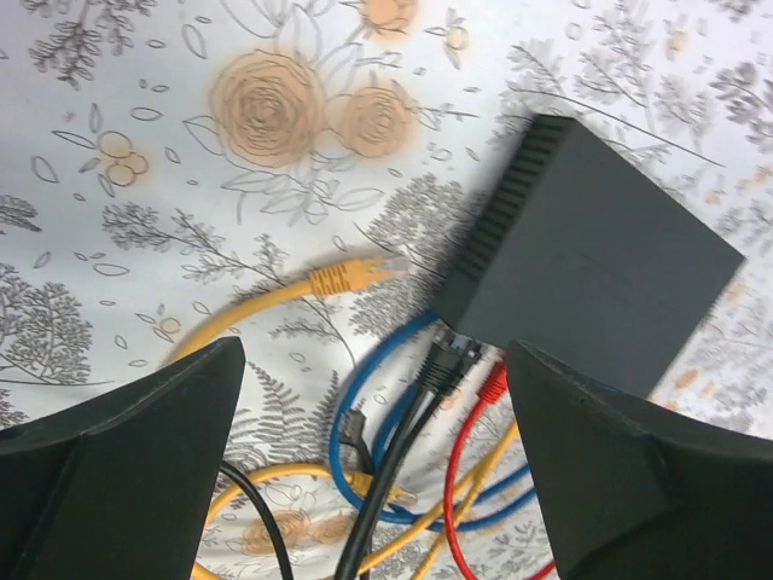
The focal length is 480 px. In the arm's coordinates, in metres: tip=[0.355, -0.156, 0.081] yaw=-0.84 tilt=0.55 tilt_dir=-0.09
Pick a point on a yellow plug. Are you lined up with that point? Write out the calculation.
Yellow plug: pixel (353, 274)
Spot straight below the gripper: (314, 270)
Error right in the image ≈ 0.016 m
Error up in the image ≈ -0.003 m
Image right, in the arm's axes = (cos(yaw), sin(yaw)) = (cos(-0.84), sin(-0.84)) = (0.667, -0.745)
Image up, in the arm's axes = (-sin(yaw), cos(yaw)) = (0.745, 0.667)
Move = error right × image right + error up × image up = 0.016 × (0.667, -0.745) + (-0.003) × (0.745, 0.667) = (0.008, -0.014) m
New position = tip + move = (0.355, -0.156) + (0.008, -0.014) = (0.363, -0.170) m
Distance to move = √(0.008² + (-0.014)²) = 0.016 m
Lined up (within 0.02 m)? 0.016 < 0.02, so yes
